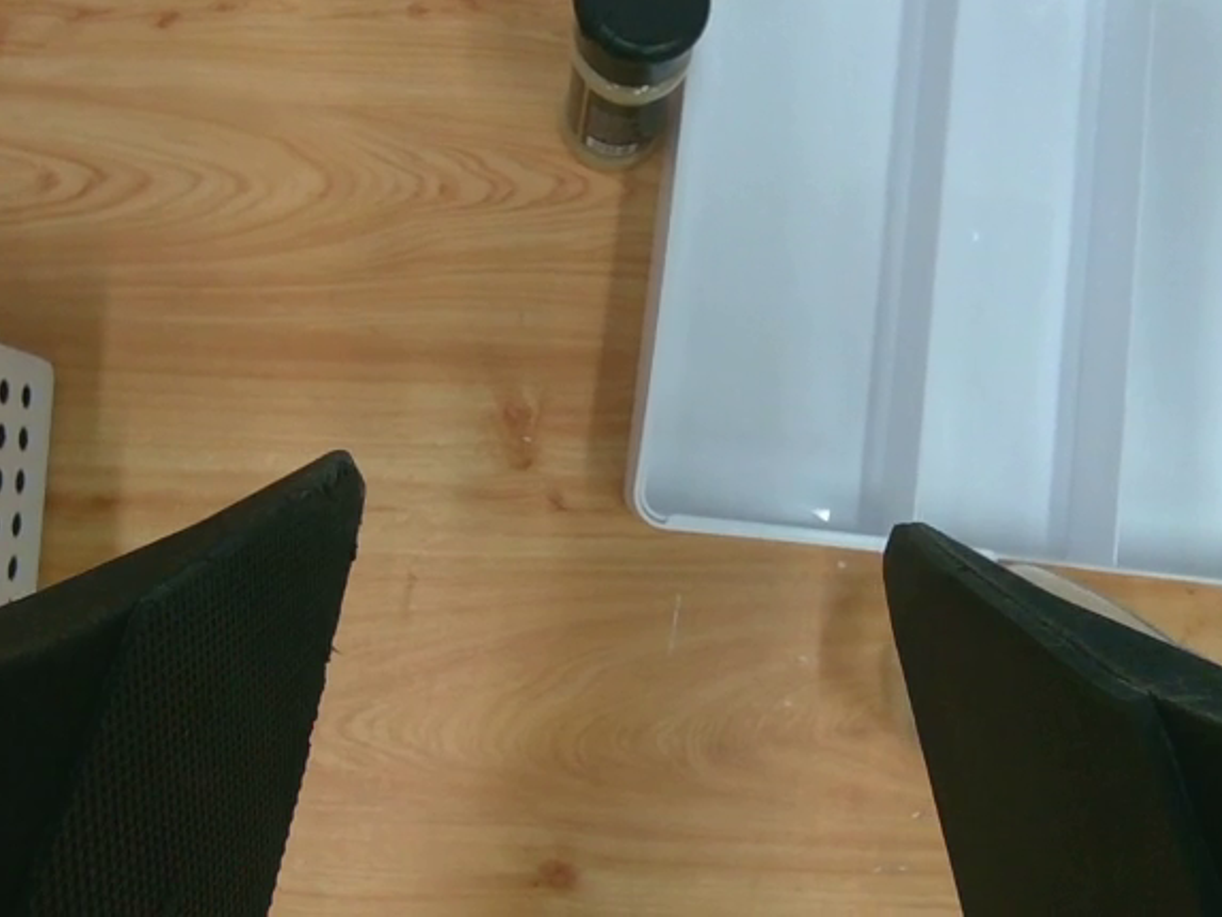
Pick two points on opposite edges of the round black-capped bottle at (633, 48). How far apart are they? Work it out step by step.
Actual span ≈ 3.5 cm
Endpoints: (574, 45), (689, 51)
Apparent span = sqrt((689 - 574)^2 + (51 - 45)^2) = 115 px
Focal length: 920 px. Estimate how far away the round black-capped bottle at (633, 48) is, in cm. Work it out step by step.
Distance = focal length * actual span / apparent span = 920 * 3.5 / 115 = 28.0 cm
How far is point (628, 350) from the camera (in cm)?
36.6
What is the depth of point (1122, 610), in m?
0.370
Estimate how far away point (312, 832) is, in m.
0.338
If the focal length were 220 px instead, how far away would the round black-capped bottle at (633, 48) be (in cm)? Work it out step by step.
Distance = focal length * actual span / apparent span = 220 * 3.5 / 115 = 6.7 cm
